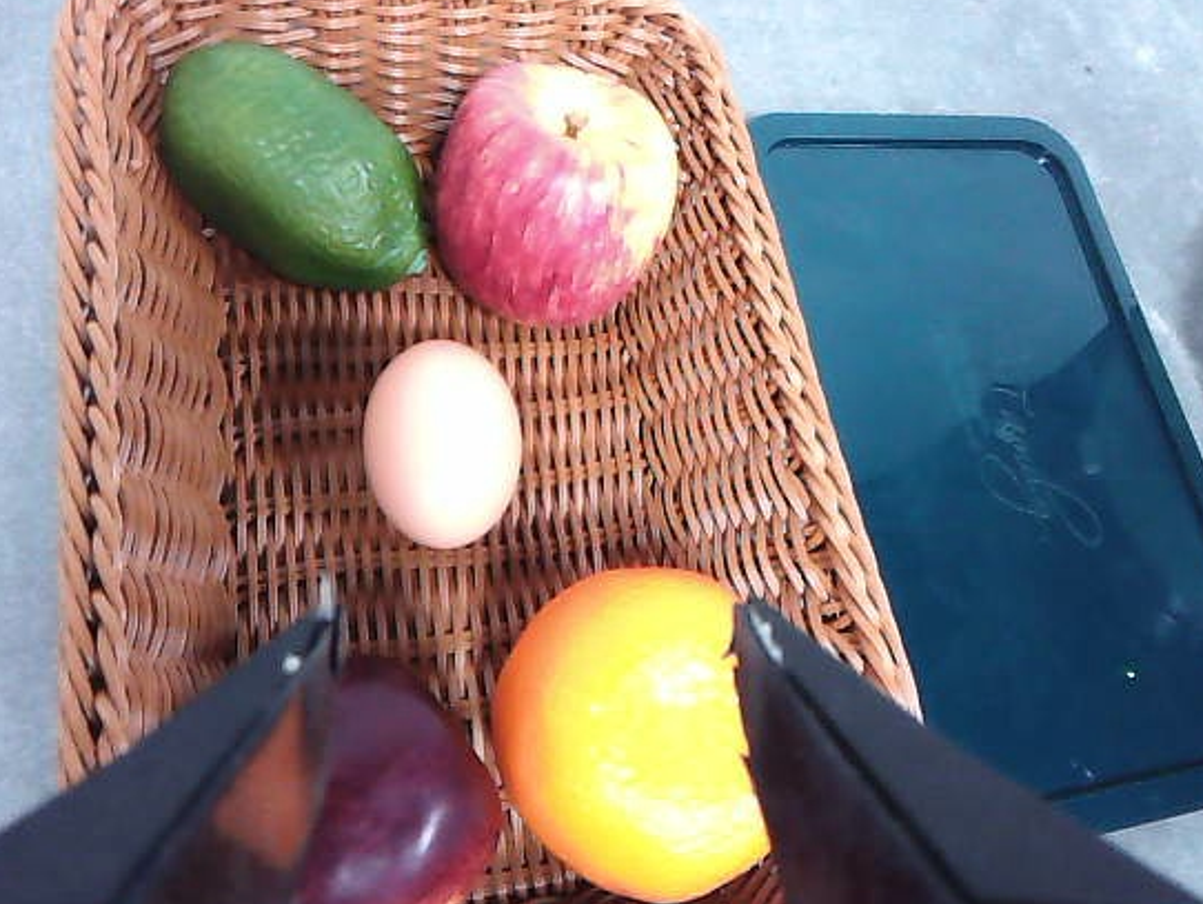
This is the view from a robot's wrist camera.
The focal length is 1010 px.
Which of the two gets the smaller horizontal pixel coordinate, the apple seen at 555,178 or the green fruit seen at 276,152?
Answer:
the green fruit
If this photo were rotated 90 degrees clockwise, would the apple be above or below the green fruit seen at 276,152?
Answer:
below
